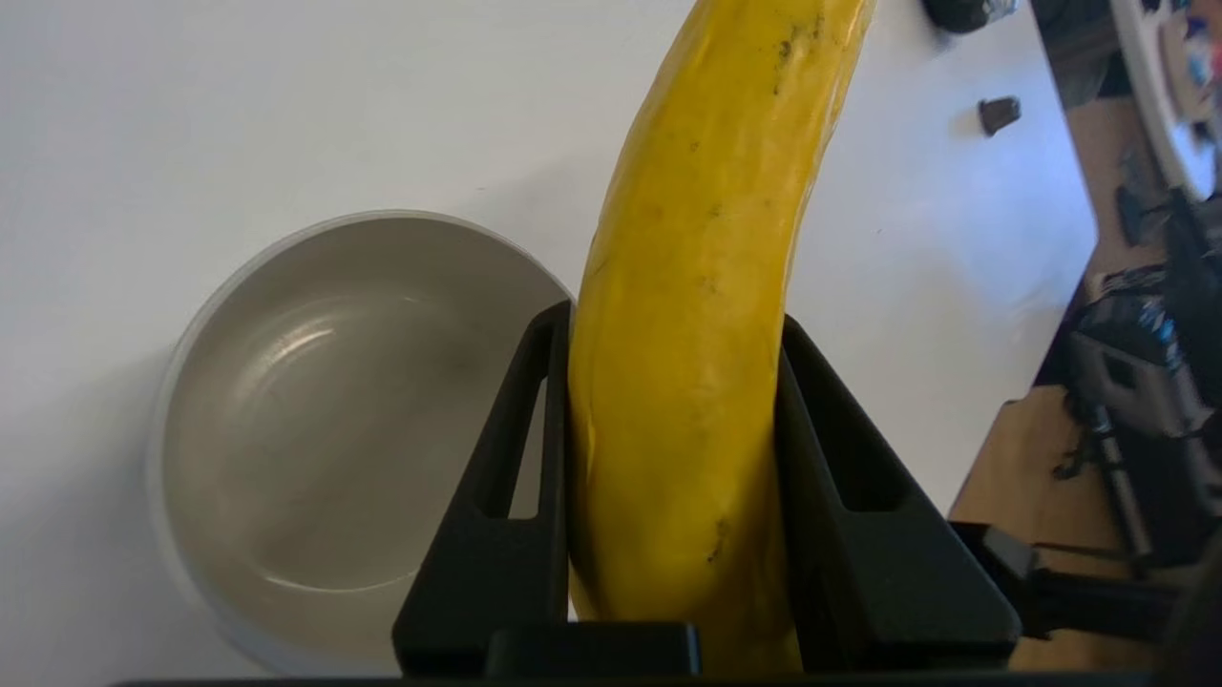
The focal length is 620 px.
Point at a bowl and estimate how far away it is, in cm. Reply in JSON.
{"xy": [206, 314], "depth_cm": 12.9}
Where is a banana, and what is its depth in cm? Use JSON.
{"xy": [702, 314], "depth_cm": 8.1}
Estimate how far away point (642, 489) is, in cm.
8.1
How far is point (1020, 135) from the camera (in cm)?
59.4
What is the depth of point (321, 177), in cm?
20.0
